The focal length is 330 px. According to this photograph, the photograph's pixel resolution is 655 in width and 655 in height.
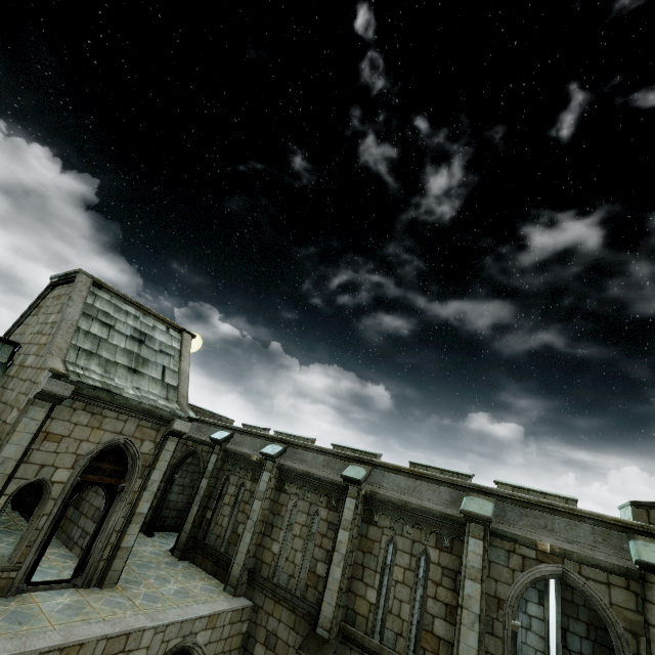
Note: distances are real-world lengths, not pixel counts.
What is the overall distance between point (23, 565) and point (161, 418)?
4286 millimetres

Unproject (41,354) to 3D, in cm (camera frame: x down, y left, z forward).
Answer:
(76, 799, 915)

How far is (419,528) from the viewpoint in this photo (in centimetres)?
957

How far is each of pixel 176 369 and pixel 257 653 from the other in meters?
9.42

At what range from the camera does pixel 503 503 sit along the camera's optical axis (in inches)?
347

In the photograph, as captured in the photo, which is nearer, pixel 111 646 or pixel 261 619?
pixel 111 646

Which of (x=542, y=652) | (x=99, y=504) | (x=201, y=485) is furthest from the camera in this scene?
(x=201, y=485)

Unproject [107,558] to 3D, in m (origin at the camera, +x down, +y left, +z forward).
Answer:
(6.57, 6.25, 9.32)

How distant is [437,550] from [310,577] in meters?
4.21

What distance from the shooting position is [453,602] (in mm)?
8406

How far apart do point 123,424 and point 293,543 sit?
6.81 metres

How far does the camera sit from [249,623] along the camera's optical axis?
10609mm

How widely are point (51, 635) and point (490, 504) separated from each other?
1034 cm

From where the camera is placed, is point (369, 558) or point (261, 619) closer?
point (369, 558)

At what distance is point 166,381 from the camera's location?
1163 cm

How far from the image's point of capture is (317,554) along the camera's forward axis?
10625 mm

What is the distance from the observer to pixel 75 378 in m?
8.39

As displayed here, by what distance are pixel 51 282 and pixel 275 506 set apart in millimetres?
11489

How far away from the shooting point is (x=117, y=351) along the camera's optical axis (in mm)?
10500

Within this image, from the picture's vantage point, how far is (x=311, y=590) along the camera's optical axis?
33.5 feet

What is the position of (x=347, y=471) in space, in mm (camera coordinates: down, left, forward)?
(4744, -658, 10805)

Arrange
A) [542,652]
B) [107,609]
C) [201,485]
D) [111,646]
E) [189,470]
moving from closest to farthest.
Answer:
[111,646], [107,609], [542,652], [201,485], [189,470]
